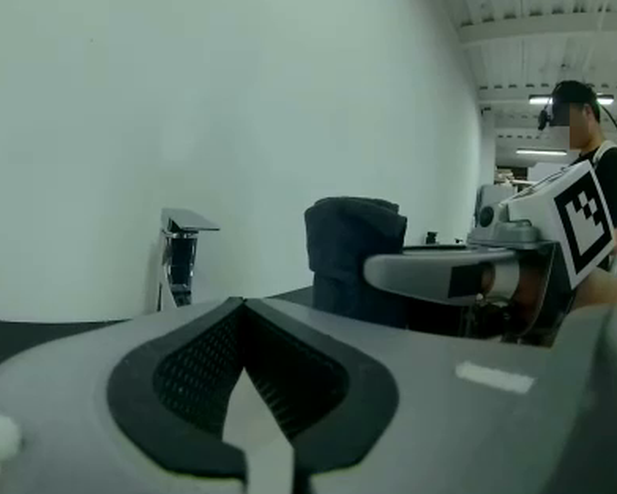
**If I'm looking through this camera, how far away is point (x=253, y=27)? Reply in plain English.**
Around 0.290 m.

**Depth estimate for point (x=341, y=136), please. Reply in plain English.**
It's about 0.531 m away.

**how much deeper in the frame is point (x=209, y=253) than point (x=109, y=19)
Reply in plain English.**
Just about 0.225 m.

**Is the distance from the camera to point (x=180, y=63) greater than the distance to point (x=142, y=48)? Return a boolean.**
True

